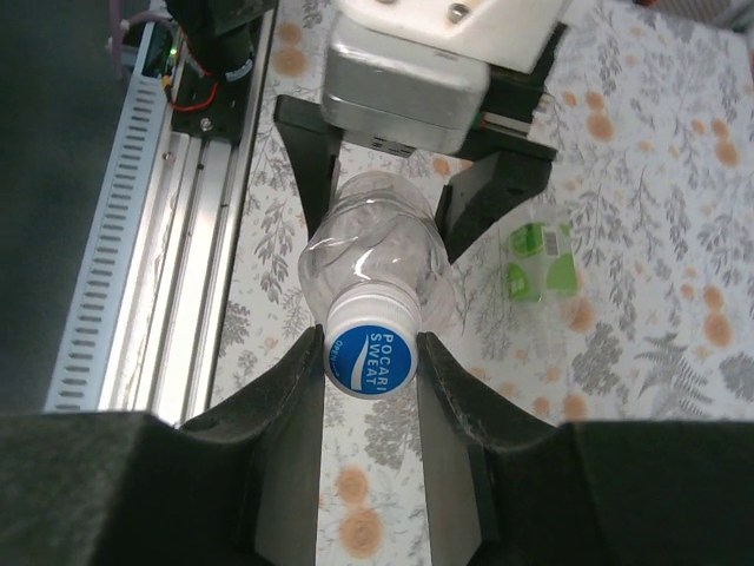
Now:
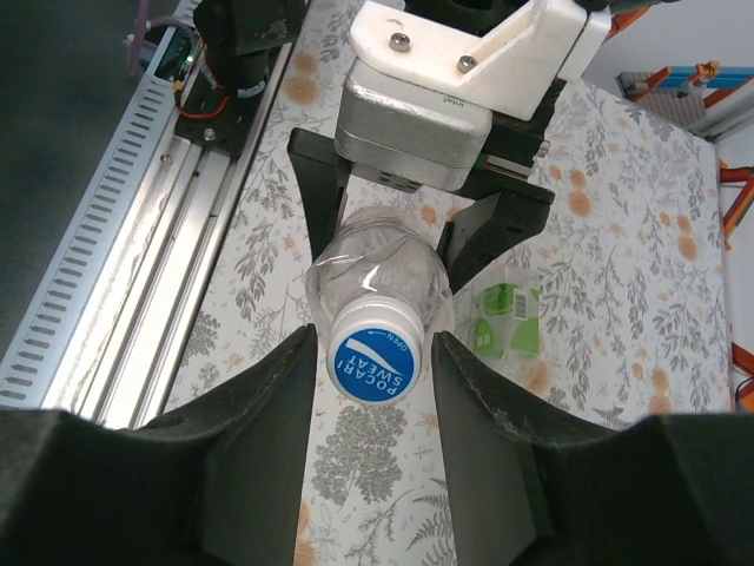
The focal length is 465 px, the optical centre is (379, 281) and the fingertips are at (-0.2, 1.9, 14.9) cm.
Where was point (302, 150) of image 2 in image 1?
[288, 118]
